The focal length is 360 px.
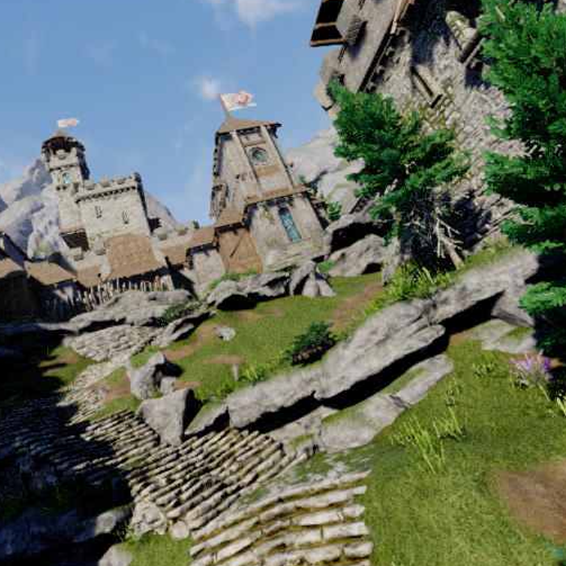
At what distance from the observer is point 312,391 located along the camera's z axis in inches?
433

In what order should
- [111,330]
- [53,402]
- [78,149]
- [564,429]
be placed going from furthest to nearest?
1. [78,149]
2. [111,330]
3. [53,402]
4. [564,429]

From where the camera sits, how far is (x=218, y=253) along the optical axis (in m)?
38.4

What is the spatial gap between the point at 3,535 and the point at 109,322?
677 inches

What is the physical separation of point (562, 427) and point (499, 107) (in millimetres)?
12688

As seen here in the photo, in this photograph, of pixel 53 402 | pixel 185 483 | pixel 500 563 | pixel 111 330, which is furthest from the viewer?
pixel 111 330

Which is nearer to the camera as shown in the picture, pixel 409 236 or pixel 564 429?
pixel 564 429

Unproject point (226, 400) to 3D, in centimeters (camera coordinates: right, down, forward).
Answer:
(-210, 426, 1314)

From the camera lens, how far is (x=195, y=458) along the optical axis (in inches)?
435

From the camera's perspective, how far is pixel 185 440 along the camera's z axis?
12.4 meters

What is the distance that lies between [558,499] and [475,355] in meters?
4.61

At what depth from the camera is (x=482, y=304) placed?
995cm

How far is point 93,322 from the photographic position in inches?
978

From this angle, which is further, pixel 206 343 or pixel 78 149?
pixel 78 149

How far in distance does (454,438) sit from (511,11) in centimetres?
759

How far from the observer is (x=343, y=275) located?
27.9m

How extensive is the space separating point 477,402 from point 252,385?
6658 millimetres

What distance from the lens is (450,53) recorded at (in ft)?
50.6

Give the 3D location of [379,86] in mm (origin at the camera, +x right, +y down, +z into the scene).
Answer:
(5110, -10582, 19482)

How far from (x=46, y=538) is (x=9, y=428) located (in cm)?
690

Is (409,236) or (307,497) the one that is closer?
(307,497)

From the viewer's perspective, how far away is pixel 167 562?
810 cm

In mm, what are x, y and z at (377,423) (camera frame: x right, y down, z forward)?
(2423, 3664, 9734)
